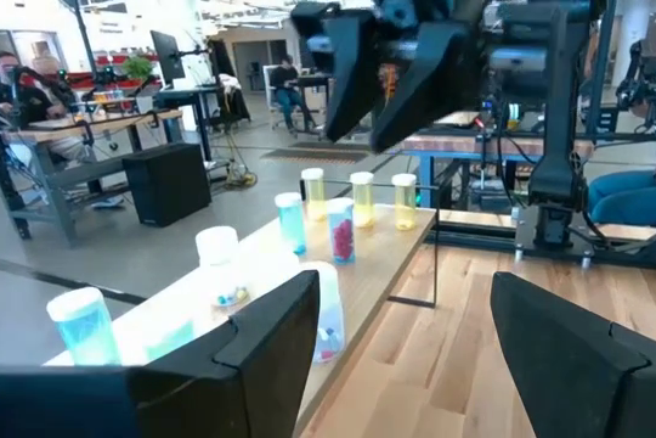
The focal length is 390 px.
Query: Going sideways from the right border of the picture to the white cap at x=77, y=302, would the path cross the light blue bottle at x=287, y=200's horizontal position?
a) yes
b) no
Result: a
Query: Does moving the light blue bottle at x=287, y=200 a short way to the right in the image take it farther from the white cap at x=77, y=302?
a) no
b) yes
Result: b
